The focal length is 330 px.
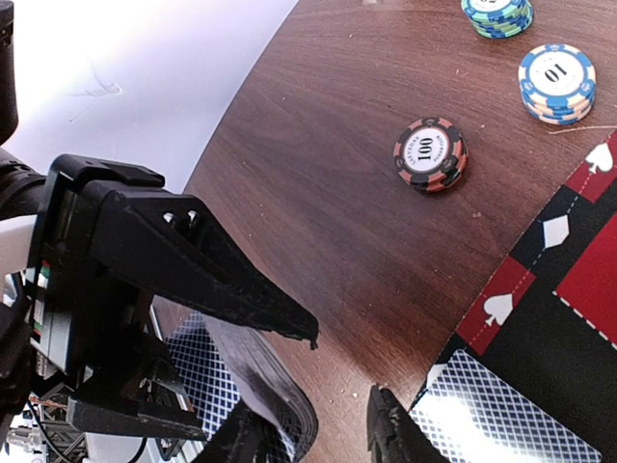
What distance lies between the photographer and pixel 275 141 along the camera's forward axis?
28.0 cm

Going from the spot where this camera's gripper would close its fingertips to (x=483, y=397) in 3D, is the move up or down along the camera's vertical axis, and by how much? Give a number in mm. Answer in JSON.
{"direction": "down", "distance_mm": 18}

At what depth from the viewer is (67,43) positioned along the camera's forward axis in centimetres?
27.5

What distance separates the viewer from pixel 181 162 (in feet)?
1.408

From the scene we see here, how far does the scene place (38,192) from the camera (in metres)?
0.102

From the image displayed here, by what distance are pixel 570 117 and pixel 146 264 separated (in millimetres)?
179

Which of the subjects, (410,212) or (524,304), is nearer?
(524,304)

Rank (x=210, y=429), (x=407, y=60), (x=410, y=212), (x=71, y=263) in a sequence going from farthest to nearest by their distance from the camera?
(x=407, y=60), (x=410, y=212), (x=210, y=429), (x=71, y=263)

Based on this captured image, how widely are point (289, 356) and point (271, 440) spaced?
0.124 m

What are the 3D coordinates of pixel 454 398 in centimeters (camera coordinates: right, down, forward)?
(6.3, 7.6, 12.3)

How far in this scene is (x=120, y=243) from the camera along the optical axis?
0.268 feet

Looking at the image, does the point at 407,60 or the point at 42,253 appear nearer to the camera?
the point at 42,253

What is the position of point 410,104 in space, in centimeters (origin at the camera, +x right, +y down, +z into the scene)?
(6.1, -7.8, 19.0)

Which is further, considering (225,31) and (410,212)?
(225,31)

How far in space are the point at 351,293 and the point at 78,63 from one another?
41.0cm

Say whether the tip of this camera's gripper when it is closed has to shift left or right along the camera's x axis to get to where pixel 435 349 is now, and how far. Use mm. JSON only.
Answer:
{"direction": "right", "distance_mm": 57}

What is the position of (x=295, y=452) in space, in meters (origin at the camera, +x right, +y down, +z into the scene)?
(-0.005, 0.068, 0.083)

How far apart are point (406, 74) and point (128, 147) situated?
36.7 cm

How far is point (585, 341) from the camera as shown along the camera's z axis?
9.4 cm

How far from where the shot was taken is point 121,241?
8.2 centimetres

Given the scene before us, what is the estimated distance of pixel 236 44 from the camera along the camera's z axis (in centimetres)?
38.0

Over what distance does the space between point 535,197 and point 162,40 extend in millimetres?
421

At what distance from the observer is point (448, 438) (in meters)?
0.118

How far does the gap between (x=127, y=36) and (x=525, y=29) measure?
41.1 centimetres

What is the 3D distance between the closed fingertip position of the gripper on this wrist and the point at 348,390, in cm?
8.4

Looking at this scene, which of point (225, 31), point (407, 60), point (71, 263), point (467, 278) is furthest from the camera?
point (225, 31)

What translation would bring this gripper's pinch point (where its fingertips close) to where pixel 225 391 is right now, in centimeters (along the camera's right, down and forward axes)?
(-3.5, 0.7, 1.8)
